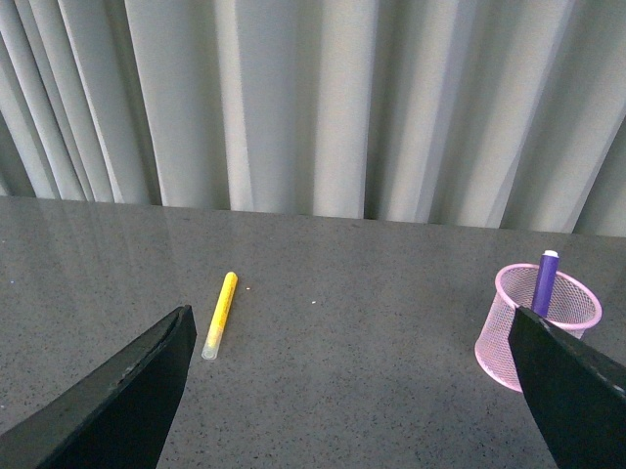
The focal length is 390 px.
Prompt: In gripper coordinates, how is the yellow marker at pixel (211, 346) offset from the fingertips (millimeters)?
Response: 114 mm left, 231 mm down and 221 mm forward

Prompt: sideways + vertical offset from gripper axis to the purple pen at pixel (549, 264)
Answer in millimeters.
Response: 220 mm right and 138 mm down

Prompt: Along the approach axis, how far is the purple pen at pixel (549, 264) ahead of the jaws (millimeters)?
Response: about 235 mm

